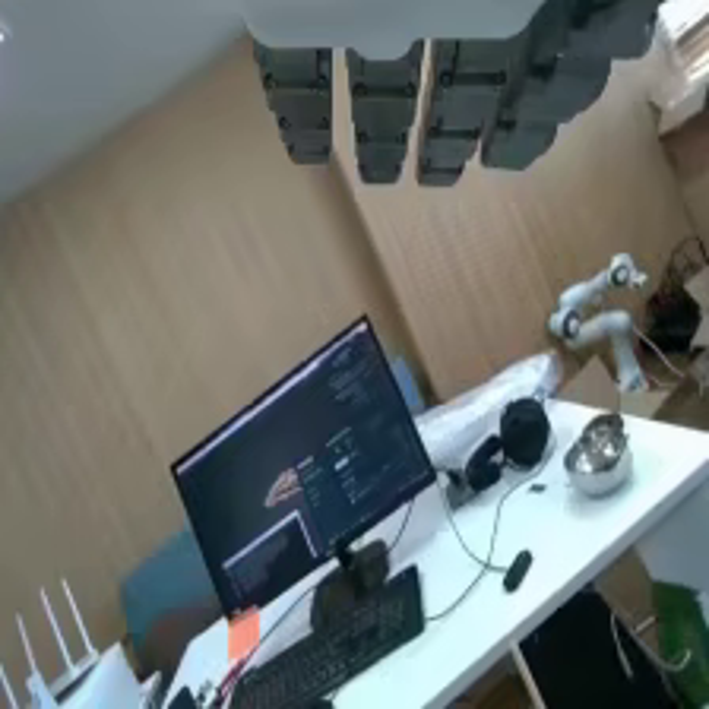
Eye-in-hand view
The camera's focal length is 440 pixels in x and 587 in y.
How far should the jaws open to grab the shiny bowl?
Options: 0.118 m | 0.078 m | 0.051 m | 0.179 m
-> 0.118 m
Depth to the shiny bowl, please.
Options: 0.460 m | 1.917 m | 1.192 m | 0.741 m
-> 0.741 m
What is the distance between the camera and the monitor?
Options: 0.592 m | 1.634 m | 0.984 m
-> 0.984 m
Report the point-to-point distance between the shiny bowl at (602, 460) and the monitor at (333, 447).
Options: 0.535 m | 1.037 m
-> 0.535 m
